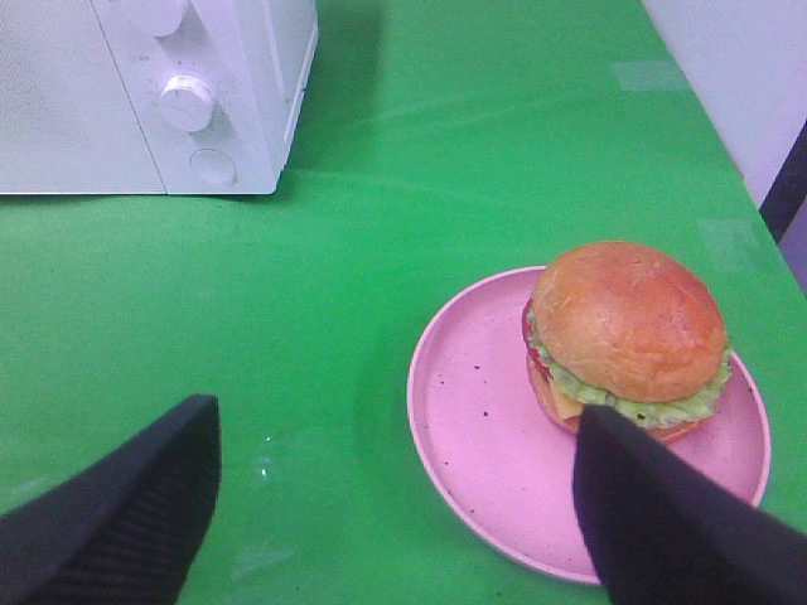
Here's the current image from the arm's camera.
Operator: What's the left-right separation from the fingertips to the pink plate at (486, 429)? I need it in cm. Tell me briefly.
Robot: Looks like 5.5cm right.
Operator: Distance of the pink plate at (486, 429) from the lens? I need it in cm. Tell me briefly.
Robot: About 38.7cm from the camera.
